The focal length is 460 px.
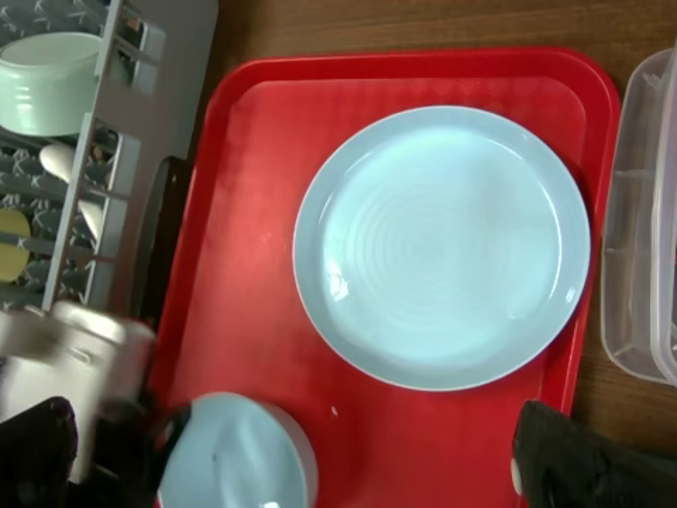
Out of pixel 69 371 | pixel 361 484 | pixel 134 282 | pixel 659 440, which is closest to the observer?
pixel 69 371

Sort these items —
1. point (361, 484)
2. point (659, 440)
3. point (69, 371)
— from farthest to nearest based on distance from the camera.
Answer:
point (361, 484) → point (659, 440) → point (69, 371)

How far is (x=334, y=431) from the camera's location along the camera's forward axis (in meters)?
0.324

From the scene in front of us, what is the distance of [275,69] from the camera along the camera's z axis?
371 millimetres

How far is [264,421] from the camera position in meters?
0.331

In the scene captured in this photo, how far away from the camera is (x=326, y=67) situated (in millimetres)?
354

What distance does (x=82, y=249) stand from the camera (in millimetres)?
323

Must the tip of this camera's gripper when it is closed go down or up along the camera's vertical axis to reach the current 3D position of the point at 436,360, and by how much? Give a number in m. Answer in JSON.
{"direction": "down", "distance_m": 0.034}

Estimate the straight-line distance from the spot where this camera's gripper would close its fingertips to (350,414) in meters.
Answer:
0.240

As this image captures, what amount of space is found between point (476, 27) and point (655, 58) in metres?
0.110

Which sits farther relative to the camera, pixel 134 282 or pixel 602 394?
pixel 134 282

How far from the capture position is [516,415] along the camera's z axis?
0.288m

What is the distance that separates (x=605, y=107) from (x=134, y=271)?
13.92 inches

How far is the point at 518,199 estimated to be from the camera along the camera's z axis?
30.1 cm

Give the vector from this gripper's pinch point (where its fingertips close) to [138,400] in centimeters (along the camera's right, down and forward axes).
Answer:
(-9.4, 4.2, 13.4)

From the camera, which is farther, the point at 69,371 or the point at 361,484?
the point at 361,484

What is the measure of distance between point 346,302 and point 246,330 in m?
0.088

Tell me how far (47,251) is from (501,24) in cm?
43.2

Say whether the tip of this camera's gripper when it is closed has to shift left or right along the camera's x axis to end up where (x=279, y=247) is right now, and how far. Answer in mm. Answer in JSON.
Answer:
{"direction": "left", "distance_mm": 37}

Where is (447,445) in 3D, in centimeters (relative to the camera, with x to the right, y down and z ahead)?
(6.9, 12.2, 29.9)

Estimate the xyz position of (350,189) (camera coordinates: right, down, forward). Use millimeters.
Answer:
(8, -47, 337)

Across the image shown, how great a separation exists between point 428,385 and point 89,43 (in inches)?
14.47

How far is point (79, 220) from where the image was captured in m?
0.333

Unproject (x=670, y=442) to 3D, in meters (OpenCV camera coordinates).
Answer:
(0.178, 0.102, 0.264)

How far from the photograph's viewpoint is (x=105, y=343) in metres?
0.201

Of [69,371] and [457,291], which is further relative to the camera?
[457,291]

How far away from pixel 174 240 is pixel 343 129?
6.81 inches
